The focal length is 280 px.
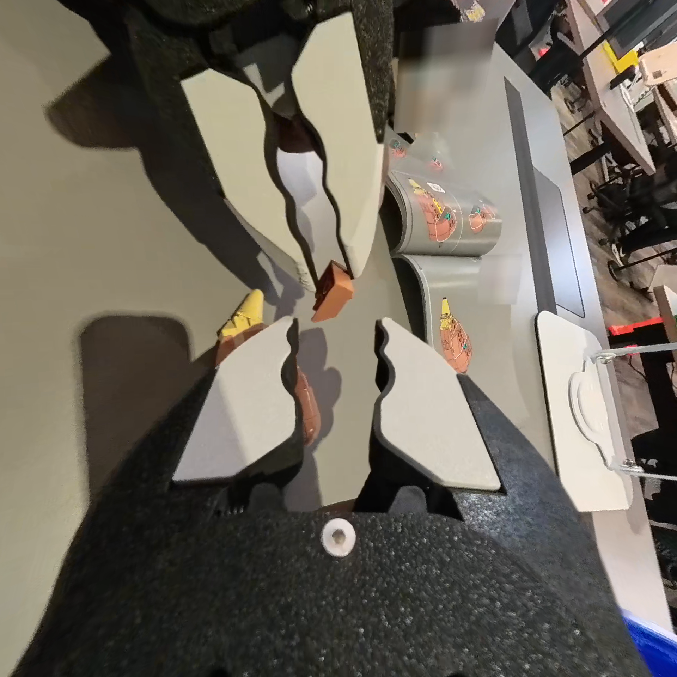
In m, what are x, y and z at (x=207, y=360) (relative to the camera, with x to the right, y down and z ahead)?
(-0.075, 0.013, 0.164)

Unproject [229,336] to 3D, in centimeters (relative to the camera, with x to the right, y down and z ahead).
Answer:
(-6.0, -0.1, 15.6)

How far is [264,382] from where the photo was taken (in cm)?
8.8

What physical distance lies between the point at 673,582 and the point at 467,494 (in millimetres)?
2015

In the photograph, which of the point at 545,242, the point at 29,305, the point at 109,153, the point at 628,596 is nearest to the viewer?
the point at 29,305

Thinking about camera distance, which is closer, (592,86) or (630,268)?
(592,86)

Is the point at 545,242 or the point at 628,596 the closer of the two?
the point at 628,596

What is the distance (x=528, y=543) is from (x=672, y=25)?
572.1cm

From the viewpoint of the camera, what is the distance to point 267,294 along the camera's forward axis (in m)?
0.19

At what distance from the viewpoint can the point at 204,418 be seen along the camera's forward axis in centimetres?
7.6

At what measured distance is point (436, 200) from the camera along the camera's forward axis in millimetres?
257

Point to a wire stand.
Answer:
(579, 403)

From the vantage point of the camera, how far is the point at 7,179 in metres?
0.14

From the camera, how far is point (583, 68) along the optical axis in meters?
1.67

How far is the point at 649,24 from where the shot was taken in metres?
1.23

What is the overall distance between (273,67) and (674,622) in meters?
2.15

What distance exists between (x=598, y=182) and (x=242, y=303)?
507.3 centimetres

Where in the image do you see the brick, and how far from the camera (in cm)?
(331, 294), 12.9 cm

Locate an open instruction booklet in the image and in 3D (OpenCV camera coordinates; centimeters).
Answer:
[458,219], at (11.2, -11.1, 26.5)

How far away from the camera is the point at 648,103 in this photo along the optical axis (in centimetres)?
337.5
